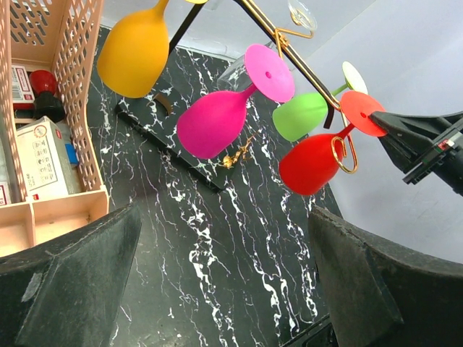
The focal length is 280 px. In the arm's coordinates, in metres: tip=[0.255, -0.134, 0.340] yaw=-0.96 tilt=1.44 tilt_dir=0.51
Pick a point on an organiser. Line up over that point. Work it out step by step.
Organiser: pixel (51, 35)
Spot straight below the gripper: (76, 288)
Offset right in the picture ≈ -0.140 m
Offset up in the picture ≈ 0.324 m
Picture right, in the arm's axes = (cos(yaw), sin(yaw)) = (cos(-0.96), sin(-0.96)) = (0.574, -0.819)
Picture up, in the arm's axes = (-sin(yaw), cos(yaw)) = (0.819, 0.574)
Move = offset right × picture right + offset up × picture up = -0.140 × (0.574, -0.819) + 0.324 × (0.819, 0.574) = (0.185, 0.301) m
Target = tip + move = (0.255, -0.134) + (0.185, 0.301) = (0.440, 0.167) m
Distance to move = √(0.185² + 0.301²) = 0.353 m
Lined up already (within 0.02 m)? 0.353 ≥ 0.02, so no
